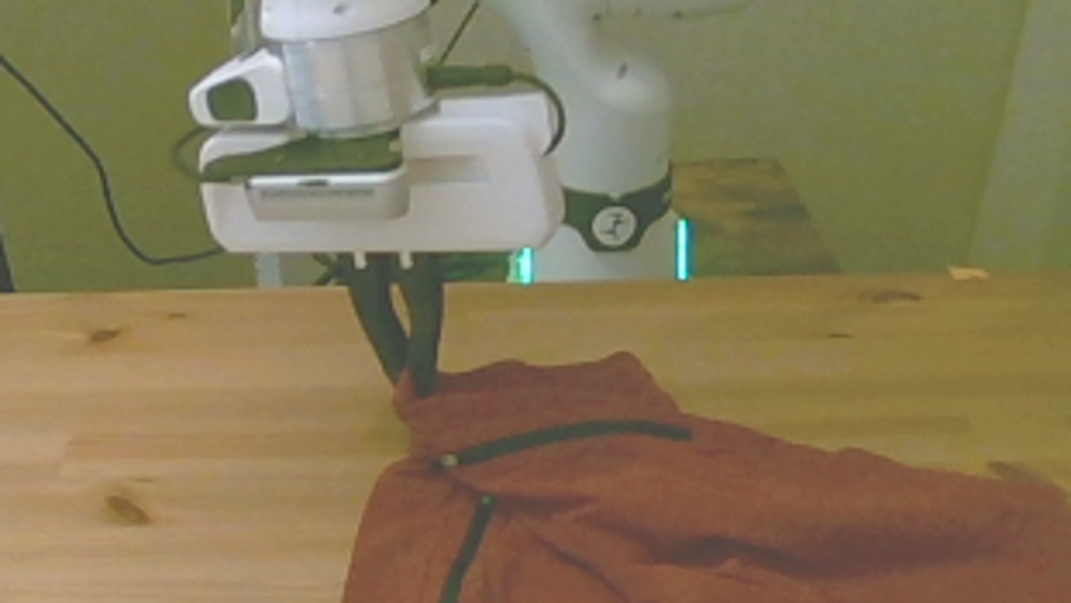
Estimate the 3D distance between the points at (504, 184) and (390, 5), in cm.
10.6
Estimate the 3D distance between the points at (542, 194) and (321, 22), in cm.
13.9
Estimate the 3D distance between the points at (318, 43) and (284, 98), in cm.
3.9
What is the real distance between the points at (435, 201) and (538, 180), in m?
0.058
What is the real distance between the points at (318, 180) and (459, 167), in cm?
8.1
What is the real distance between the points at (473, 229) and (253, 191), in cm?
12.7
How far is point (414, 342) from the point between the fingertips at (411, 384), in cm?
3.8
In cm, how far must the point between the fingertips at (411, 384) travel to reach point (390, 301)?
5.6
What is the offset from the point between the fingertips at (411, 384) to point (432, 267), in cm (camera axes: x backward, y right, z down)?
4.1, 1.1, -6.5
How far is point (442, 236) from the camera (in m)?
0.713
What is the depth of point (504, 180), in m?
0.684
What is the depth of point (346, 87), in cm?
66.1
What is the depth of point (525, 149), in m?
0.672
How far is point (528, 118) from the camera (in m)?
0.675
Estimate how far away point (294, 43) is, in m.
0.657
